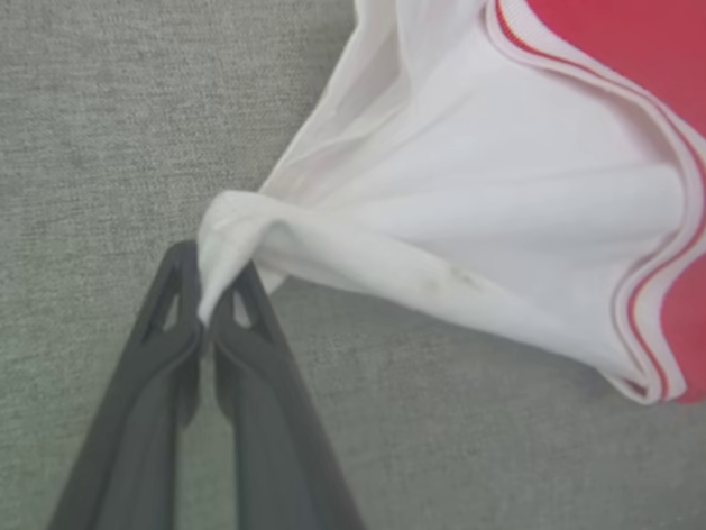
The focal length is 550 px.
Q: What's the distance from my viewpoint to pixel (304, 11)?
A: 15 cm
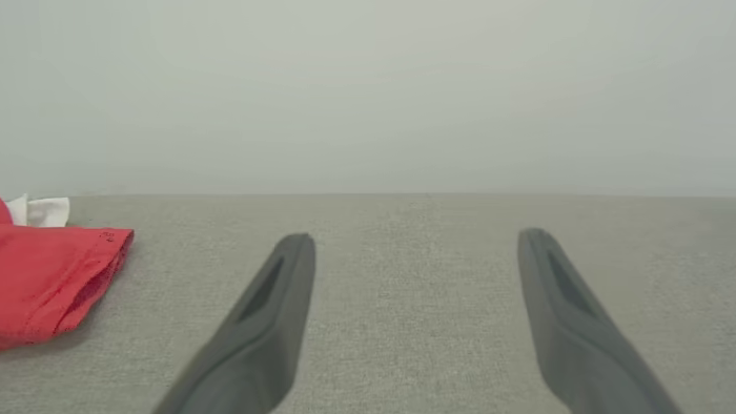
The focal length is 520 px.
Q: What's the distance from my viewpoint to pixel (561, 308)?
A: 8 cm
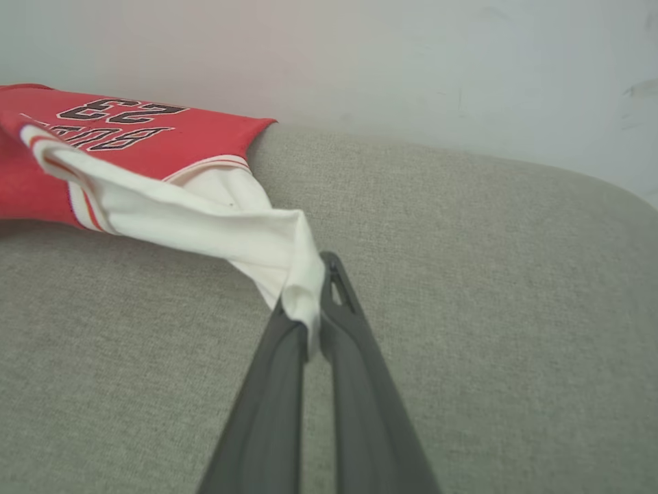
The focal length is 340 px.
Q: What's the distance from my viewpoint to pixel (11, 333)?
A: 16 cm
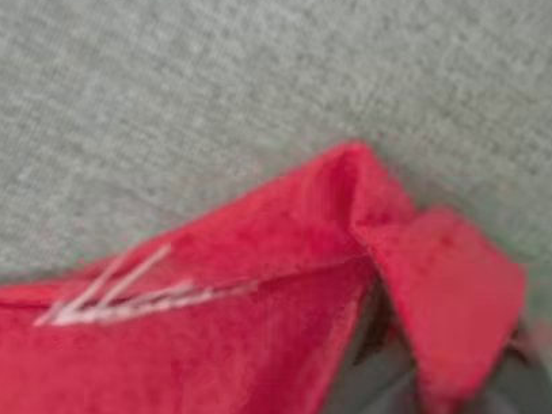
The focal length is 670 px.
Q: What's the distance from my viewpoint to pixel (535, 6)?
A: 7 cm
